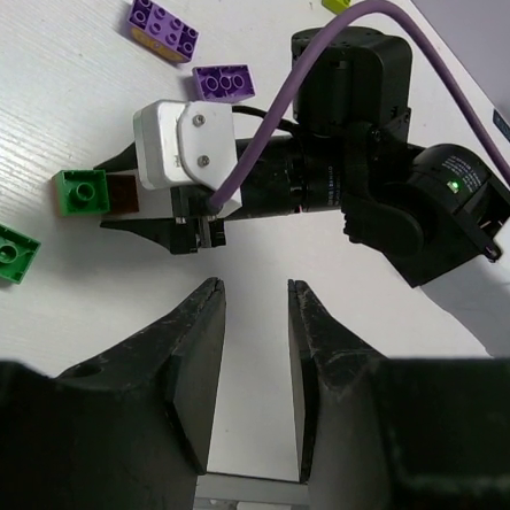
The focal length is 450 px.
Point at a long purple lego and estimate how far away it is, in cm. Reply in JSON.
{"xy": [159, 30], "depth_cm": 38.9}
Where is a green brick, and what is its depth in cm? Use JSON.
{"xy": [6, 254], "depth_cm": 31.2}
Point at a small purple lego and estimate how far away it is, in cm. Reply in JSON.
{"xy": [219, 84], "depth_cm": 42.6}
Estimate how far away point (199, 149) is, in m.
0.22
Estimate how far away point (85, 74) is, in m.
0.37
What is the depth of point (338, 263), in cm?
54.2
